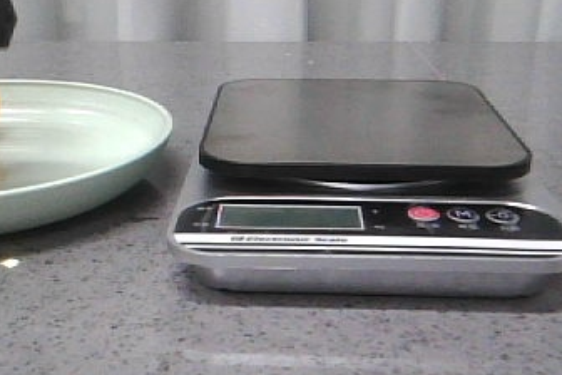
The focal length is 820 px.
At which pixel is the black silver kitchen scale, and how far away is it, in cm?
(343, 176), 32.3 cm
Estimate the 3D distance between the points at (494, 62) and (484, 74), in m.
0.015
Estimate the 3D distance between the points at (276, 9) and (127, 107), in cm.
34.4
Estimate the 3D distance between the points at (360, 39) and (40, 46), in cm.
31.4
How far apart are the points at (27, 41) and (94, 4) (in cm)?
8.2
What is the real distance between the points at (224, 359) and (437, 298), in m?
0.078
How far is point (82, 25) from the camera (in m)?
0.832
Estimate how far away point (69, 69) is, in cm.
85.4
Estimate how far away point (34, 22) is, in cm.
78.1
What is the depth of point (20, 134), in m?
0.470
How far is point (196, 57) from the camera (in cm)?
84.3
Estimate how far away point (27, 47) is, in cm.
78.1
